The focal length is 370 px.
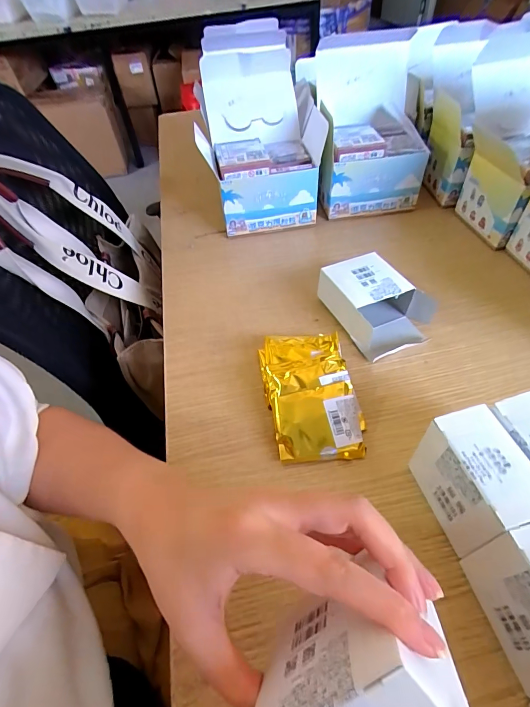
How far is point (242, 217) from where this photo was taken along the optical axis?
53.7 centimetres

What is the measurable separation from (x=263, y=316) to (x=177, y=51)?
6.395ft

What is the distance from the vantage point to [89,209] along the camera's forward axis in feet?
1.779

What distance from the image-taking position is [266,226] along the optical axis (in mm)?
558

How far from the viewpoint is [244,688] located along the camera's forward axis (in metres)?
0.164

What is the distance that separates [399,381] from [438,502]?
5.15 inches

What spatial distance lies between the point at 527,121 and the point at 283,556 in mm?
624

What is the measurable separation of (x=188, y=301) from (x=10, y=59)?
7.820ft

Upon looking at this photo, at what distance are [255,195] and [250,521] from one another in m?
0.456

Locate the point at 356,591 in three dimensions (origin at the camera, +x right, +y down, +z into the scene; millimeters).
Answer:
(36, 93, 143)

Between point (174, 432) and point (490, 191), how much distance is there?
19.74 inches

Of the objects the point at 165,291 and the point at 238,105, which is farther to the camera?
the point at 238,105

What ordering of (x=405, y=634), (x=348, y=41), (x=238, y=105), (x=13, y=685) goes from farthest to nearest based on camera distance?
(x=238, y=105), (x=348, y=41), (x=13, y=685), (x=405, y=634)

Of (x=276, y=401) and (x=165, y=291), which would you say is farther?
(x=165, y=291)

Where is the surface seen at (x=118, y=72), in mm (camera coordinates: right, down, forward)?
(-869, -1666, 2167)

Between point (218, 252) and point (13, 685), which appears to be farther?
point (218, 252)

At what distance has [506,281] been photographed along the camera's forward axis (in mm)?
463

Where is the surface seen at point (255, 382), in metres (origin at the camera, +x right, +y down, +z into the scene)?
(-0.011, 0.031, 0.382)

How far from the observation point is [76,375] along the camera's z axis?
1.493 feet

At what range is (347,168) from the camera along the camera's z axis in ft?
1.701

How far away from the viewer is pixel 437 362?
386mm

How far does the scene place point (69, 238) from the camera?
1.944ft

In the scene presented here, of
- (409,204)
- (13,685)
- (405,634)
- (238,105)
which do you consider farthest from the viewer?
(238,105)
